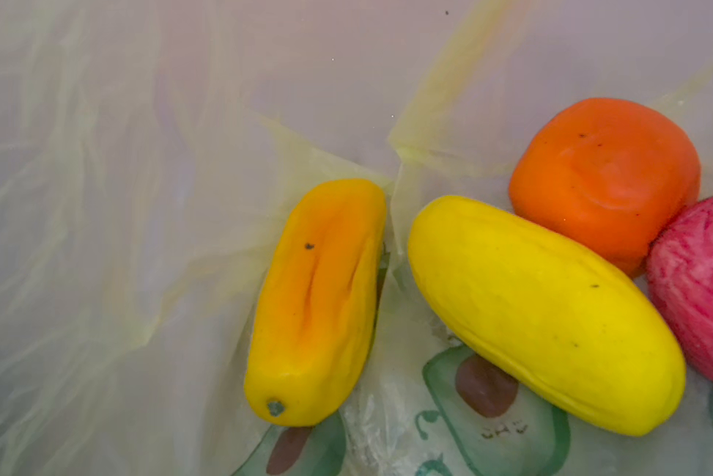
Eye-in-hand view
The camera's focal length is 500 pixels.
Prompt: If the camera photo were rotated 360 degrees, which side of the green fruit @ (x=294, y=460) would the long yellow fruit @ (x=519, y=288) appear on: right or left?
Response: Right.

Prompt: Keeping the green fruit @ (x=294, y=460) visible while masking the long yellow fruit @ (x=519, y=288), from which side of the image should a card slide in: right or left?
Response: Right.

